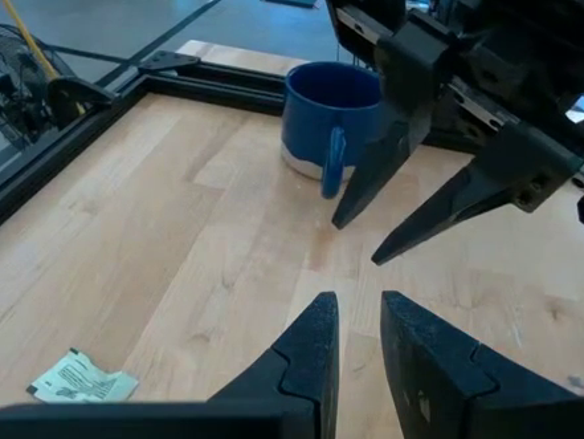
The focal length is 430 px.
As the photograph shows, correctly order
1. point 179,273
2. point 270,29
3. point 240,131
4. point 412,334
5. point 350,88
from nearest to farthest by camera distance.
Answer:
point 412,334
point 179,273
point 350,88
point 240,131
point 270,29

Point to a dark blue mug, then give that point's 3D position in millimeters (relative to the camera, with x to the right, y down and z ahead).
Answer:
[326, 120], at (31, -89, 386)

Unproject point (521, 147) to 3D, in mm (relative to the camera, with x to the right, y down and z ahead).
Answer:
(86, -27, 155)

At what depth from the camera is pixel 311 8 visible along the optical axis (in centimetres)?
364.6

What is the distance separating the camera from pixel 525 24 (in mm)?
161

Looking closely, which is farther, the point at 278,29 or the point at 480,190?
the point at 278,29

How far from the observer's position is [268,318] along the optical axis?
0.315 m

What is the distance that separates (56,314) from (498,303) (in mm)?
335

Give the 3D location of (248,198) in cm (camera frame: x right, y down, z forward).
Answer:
(-4.1, -2.0, 41.6)

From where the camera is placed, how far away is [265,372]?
6.6cm

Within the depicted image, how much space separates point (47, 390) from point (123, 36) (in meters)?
3.106

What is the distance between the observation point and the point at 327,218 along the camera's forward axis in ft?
1.316

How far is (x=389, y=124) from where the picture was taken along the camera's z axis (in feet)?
0.600

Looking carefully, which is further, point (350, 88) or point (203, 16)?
point (203, 16)

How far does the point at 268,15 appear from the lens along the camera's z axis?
340.8 centimetres

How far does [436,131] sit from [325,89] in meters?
0.143

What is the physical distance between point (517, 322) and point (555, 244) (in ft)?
0.384

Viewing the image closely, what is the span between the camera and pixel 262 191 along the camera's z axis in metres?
0.424
